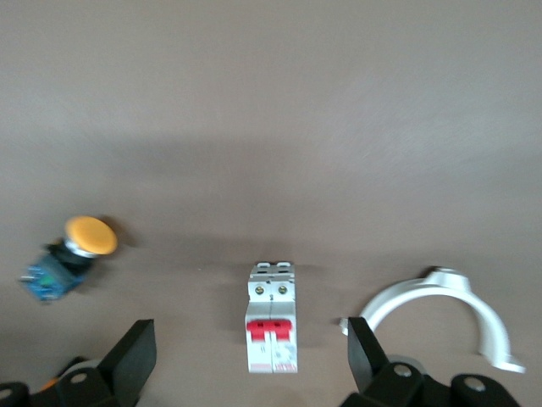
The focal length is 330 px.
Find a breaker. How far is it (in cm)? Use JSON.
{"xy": [269, 318], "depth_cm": 23.2}
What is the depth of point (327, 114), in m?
0.267
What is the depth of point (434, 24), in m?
0.249
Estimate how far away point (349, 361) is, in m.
0.146
